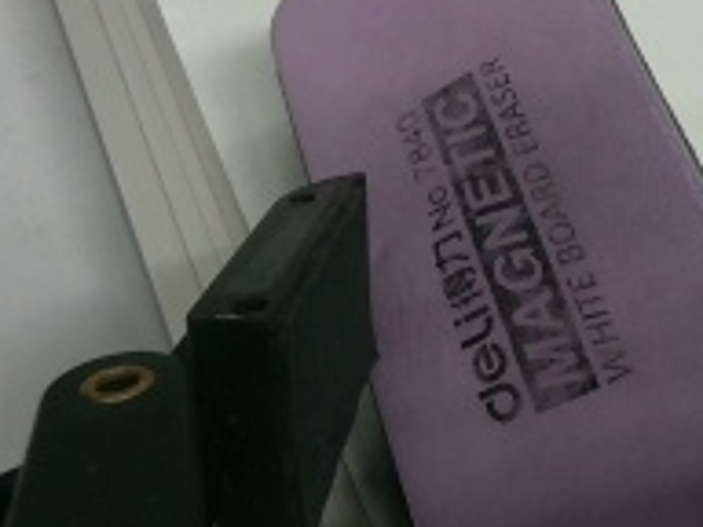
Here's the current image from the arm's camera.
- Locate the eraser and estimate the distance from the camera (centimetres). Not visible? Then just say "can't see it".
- [551, 225], 9.3 centimeters
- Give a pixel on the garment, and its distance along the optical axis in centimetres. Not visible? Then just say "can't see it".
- can't see it
